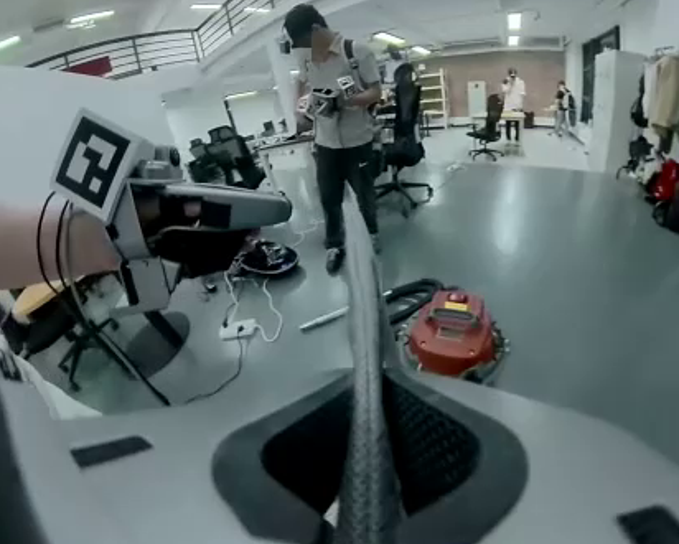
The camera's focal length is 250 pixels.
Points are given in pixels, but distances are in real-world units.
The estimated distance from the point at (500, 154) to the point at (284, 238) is 4.43 m.
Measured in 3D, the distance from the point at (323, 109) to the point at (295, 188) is 2.67 m.
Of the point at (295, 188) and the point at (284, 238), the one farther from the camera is the point at (295, 188).
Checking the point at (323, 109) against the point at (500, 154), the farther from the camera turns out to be the point at (500, 154).
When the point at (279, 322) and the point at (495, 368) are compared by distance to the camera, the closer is the point at (495, 368).
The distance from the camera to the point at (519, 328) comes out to 0.97 m.
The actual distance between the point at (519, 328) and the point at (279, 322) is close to 1.27 m.
